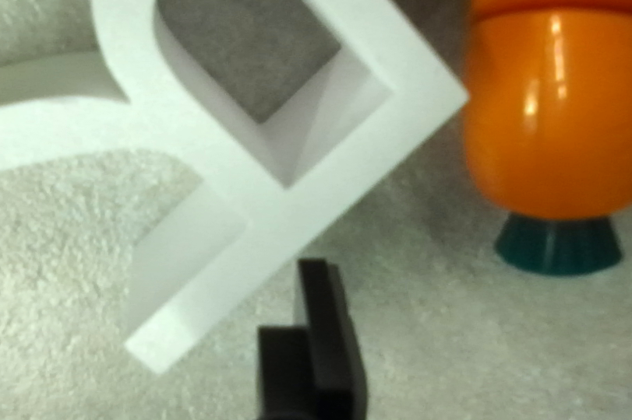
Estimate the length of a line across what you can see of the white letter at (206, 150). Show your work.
Actual span ≈ 4.4 cm
Endpoints: (93, 24), (299, 254)
Span in pixels = √((299 − 93)² + (254 − 24)²) = 309 px
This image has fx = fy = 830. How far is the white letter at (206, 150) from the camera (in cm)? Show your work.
Distance = focal length × actual span / span in pixels = 830 × 4.4 / 309 = 11.8 cm
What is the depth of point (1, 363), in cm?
17.5
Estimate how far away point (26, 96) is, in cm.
11.8
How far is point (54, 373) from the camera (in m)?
0.177
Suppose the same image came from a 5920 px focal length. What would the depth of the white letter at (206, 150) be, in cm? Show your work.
Distance = focal length × actual span / span in pixels = 5920 × 4.4 / 309 = 84.3 cm
